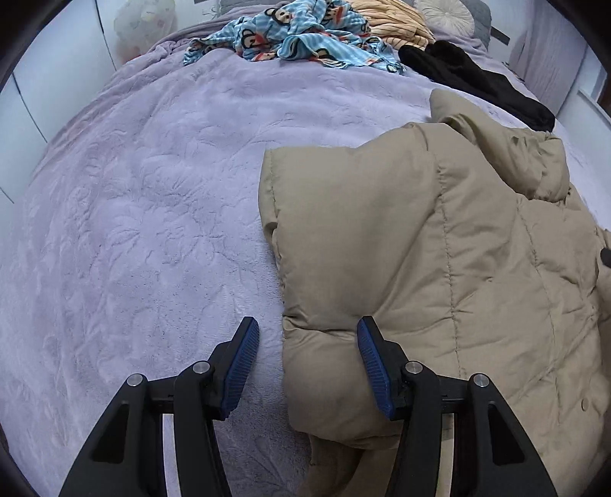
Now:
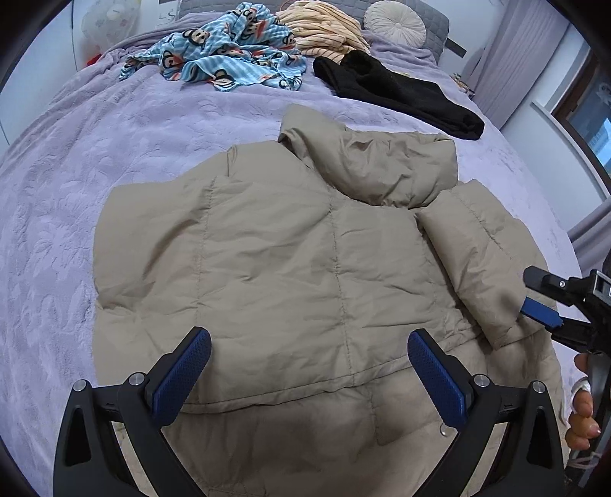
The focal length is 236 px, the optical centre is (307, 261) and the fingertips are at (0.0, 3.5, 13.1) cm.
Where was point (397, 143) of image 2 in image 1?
[531, 141]
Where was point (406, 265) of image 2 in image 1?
[568, 256]
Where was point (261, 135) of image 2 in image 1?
[407, 117]
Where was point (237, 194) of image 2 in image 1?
[463, 180]
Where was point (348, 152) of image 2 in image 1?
[511, 146]
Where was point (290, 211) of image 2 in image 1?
[504, 200]
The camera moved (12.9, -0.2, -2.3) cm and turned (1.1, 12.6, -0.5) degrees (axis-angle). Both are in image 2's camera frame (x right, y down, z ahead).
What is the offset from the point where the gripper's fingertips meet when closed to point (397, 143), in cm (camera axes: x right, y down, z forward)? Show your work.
Same point in image 1: (531, 141)
Lens distortion: too large to triangulate
Estimated depth ≈ 24.6 cm
Right of the camera ≈ 10.9 cm
Down from the camera ≈ -14.3 cm
Offset = (right, down, depth) − fingertips = (10.9, -14.3, 24.6) − (0.0, 3.5, 13.1) = (10.9, -17.8, 11.5) cm
Between the fingers? no
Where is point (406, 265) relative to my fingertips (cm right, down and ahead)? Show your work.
Same point in image 1: (568, 256)
Lens distortion: too large to triangulate
Estimated depth ≈ 18.6 cm
Right of the camera ≈ 8.3 cm
Down from the camera ≈ 0.3 cm
Offset = (right, down, depth) − fingertips = (8.3, 0.3, 18.6) − (0.0, 3.5, 13.1) = (8.3, -3.2, 5.5) cm
Between the fingers? no
